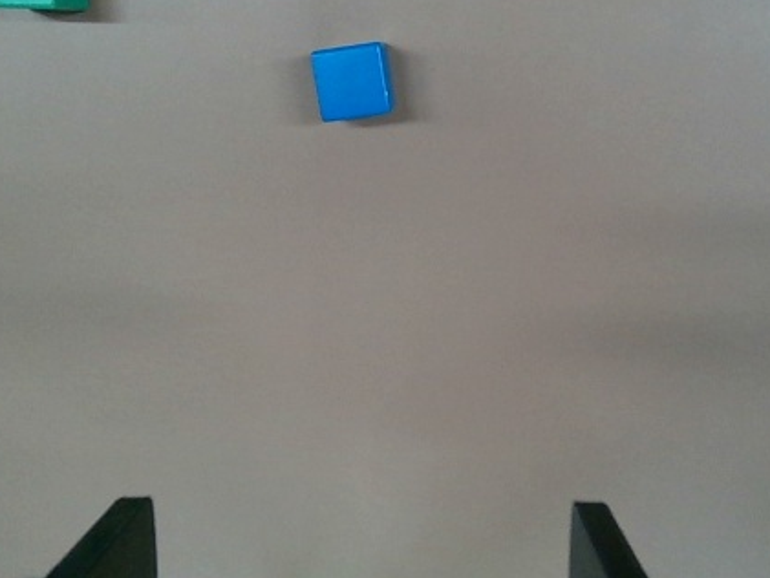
Q1. How wide do my fingers need to spread to hold the blue cube @ column 353, row 85? Answer in a sentence.
A1. I'd put it at 52 mm.

